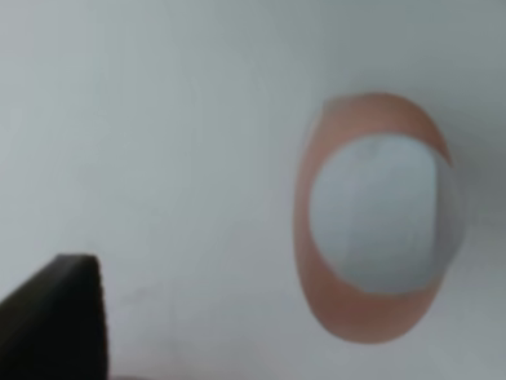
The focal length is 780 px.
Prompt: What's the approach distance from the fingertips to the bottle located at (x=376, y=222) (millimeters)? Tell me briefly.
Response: Still 33 millimeters.

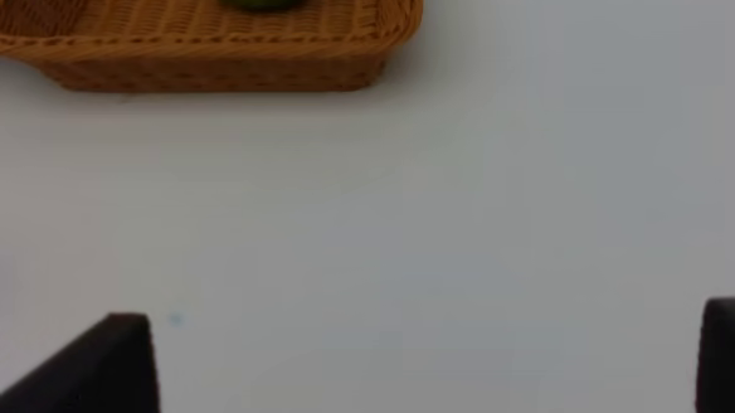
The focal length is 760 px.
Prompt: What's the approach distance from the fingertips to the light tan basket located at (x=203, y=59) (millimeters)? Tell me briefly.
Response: Still 386 millimeters.

